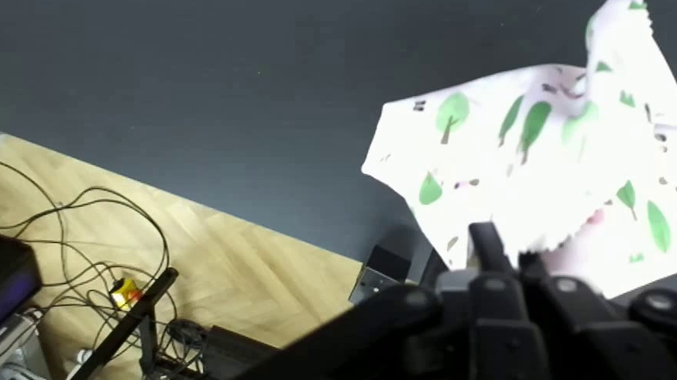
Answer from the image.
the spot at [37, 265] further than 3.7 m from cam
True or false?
False

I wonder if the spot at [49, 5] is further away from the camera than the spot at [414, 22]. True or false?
True

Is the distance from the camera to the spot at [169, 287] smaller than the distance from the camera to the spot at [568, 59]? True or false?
False

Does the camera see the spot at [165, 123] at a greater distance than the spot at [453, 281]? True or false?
True

